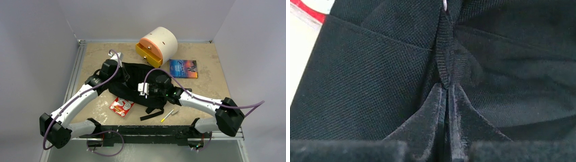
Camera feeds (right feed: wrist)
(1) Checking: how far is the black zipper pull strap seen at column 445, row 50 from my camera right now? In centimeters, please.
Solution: around 14.8 centimeters
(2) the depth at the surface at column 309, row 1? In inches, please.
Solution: around 9.2 inches
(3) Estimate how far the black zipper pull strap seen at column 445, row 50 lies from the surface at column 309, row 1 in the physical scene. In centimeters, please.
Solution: around 14.1 centimeters
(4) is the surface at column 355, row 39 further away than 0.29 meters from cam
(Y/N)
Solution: N
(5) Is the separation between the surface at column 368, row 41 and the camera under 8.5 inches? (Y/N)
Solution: Y
